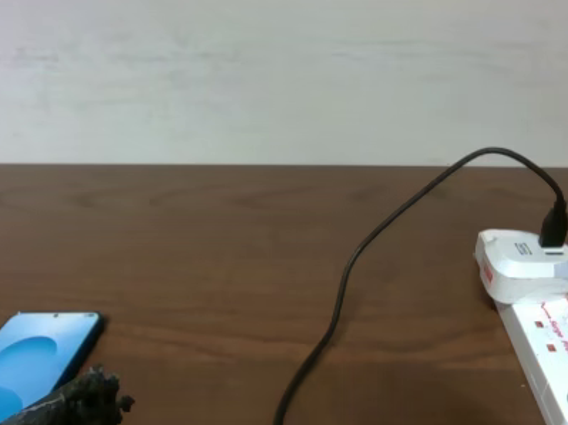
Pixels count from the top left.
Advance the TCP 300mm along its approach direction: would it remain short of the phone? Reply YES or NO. NO
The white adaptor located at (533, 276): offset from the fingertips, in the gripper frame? right by 144mm, down by 91mm and forward by 213mm
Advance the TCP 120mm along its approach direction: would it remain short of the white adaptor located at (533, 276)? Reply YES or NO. YES
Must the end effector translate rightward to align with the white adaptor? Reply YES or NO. YES
